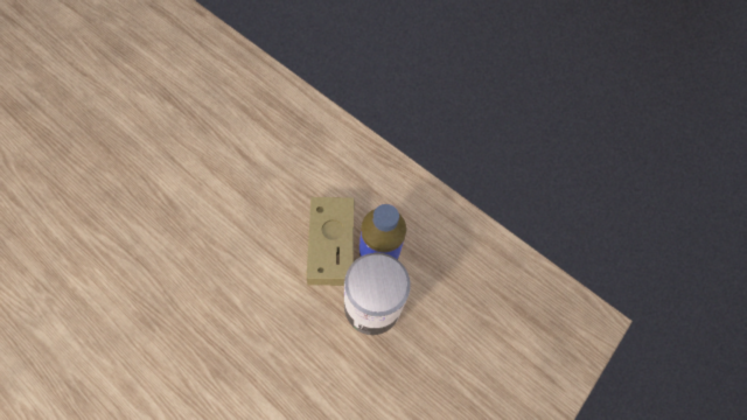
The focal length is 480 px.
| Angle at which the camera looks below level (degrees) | 64° |
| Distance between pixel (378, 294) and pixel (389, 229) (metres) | 0.08 m |
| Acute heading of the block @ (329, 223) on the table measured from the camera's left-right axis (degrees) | 90° |
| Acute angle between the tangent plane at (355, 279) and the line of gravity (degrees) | 89° |
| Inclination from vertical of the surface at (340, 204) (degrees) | 90° |
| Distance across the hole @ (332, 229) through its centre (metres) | 0.03 m |
